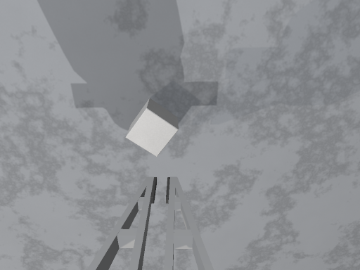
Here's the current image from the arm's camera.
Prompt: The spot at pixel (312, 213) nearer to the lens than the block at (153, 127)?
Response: No

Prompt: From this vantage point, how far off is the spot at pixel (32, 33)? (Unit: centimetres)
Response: About 14.2 cm

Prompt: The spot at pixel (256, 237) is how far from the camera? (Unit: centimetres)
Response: About 22.4 cm

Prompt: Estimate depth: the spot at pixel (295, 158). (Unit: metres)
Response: About 0.188 m

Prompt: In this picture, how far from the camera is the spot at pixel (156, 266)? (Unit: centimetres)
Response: About 23.5 cm

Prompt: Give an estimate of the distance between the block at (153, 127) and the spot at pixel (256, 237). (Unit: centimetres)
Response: About 16.2 cm

